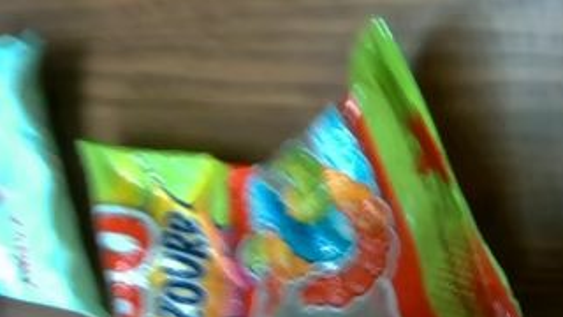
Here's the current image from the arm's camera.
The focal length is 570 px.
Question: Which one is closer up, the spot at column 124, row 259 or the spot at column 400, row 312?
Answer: The spot at column 400, row 312, I think.

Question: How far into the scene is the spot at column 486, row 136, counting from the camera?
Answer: Around 151 millimeters.

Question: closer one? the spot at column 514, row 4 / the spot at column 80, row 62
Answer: Going with the spot at column 514, row 4.

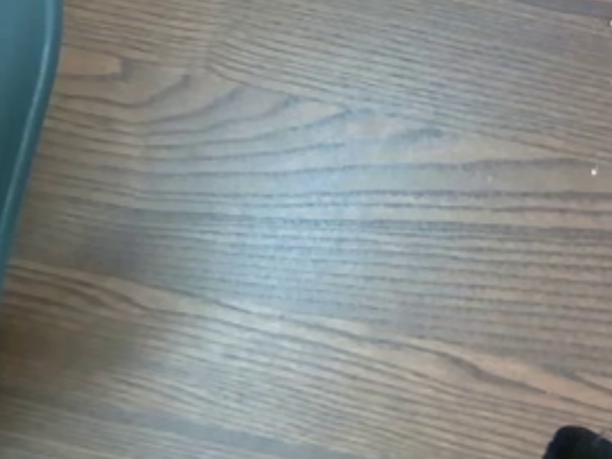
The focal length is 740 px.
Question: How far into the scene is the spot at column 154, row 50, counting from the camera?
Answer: Around 409 millimeters.

